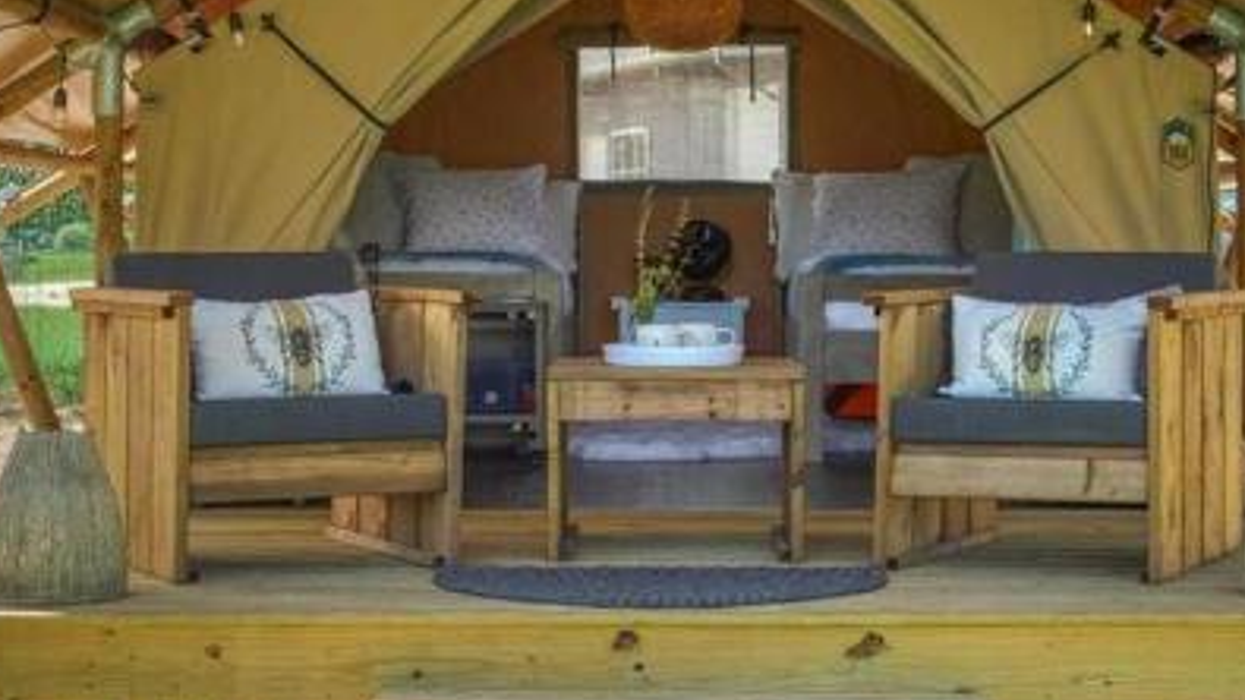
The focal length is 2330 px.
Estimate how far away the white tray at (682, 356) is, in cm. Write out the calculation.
Endpoints: (603, 354), (742, 357)
Actual size: about 33.9 cm
Size in the image = sqrt((742 - 603)^2 + (357 - 354)^2) = 139 px
Depth = focal length * actual size / size in the image = 2330 * 33.9 / 139 = 568.3 cm
